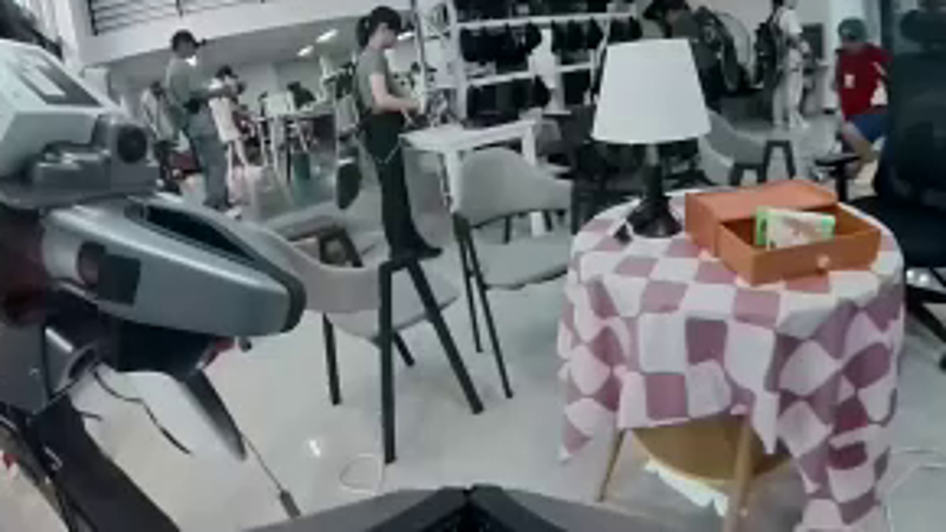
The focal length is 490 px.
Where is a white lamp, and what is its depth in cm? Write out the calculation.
Pixel: (654, 99)
Opposite edges: (598, 138), (696, 138)
Span in the image = 696 - 598 = 98 px
True span ~ 17.1 cm
Distance = focal length * true span / span in the image = 490 * 17.1 / 98 = 85.5 cm
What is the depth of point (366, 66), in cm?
231.9
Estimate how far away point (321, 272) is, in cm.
122.6
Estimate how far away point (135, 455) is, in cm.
159.5
